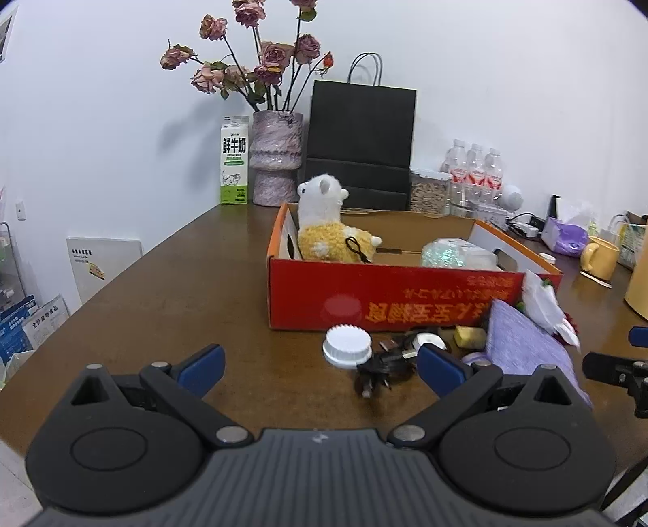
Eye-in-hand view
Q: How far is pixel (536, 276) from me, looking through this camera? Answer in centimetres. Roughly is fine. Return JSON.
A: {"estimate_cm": 24}
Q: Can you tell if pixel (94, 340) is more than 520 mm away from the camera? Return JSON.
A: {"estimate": false}
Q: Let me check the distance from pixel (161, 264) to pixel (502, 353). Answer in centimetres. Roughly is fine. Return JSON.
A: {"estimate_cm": 42}
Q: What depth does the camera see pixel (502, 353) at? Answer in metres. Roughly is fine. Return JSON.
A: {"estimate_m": 0.18}
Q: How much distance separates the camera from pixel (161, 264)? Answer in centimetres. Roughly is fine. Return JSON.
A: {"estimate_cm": 40}
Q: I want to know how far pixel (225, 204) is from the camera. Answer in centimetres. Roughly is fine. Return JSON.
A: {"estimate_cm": 75}
